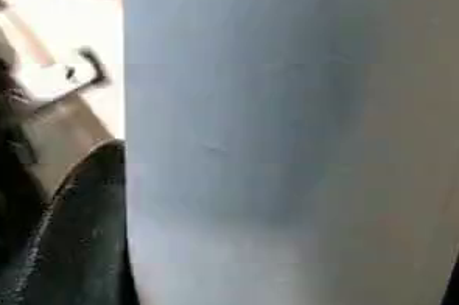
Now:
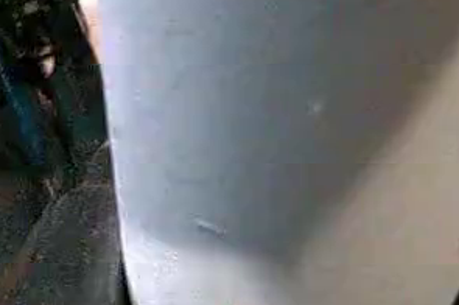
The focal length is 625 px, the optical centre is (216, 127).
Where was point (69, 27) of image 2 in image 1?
[19, 181]
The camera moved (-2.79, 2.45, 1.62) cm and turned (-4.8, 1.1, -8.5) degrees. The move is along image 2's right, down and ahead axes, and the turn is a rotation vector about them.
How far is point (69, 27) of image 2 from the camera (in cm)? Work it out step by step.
In image 1: (19, 181)
Lens distortion: small
Without the rotation = (19, 181) rotated by (4.8, -1.1, 8.5) degrees = (4, 98)
Shift in y = 98 - 27 = 71 px
Pixels from centre = 98 - 127 = -29 px
Depth = (focal length * move down - pixels from centre * move ahead) / shift = (625 * 2.45 - (-29) * 1.62) / 71 = (1531.25 - (-46.98)) / 71 = 1578.23 / 71 = 22.2 cm
